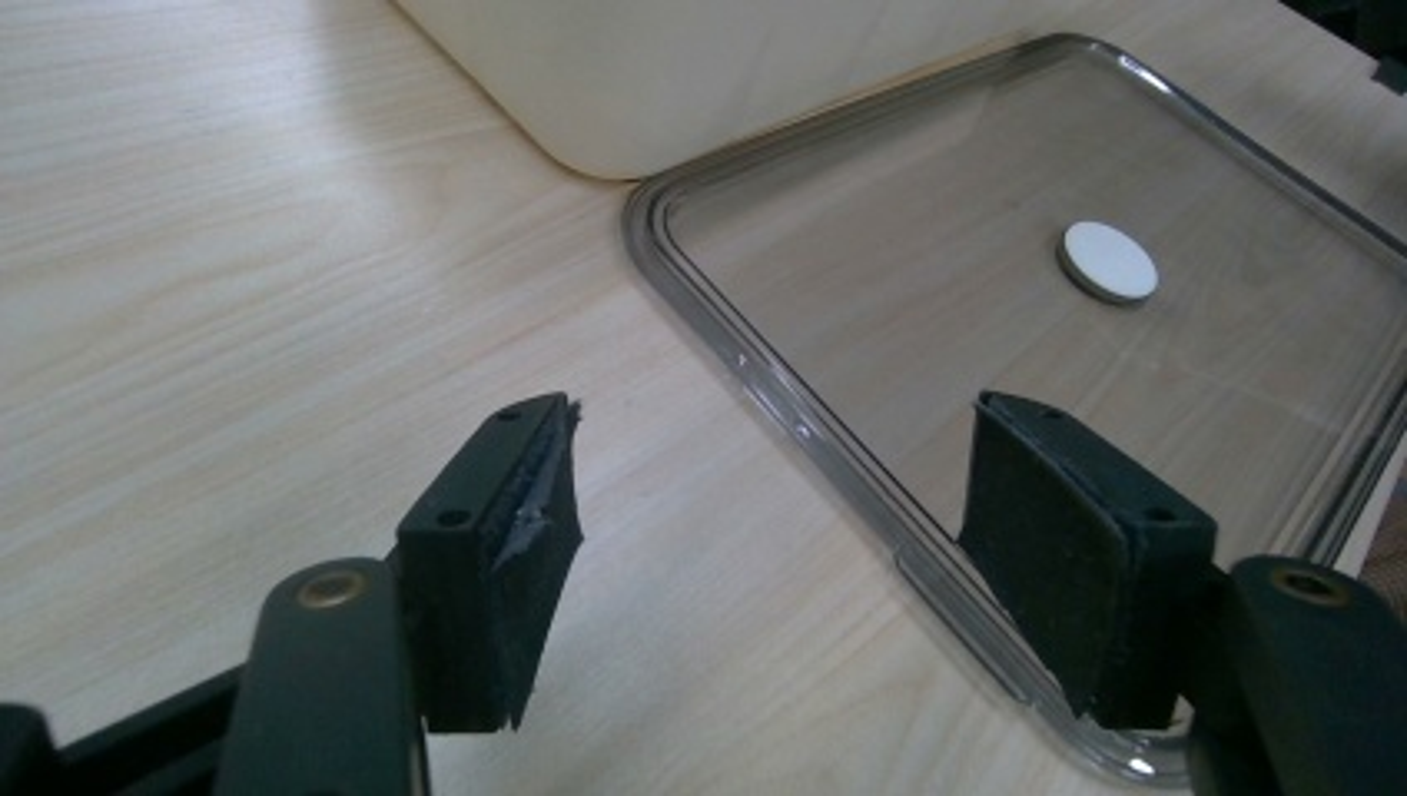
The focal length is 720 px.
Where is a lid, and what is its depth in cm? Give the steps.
Location: (857, 250)
Opposite edges: (739, 147), (1330, 558)
Apparent size = √((1330 − 739)² + (558 − 147)²) = 720 px
True size ≈ 21.7 cm
Distance from the camera = focal length × true size / apparent size = 720 × 21.7 / 720 = 21.7 cm
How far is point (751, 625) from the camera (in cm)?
15.7
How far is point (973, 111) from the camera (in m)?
0.297
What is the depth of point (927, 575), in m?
0.173
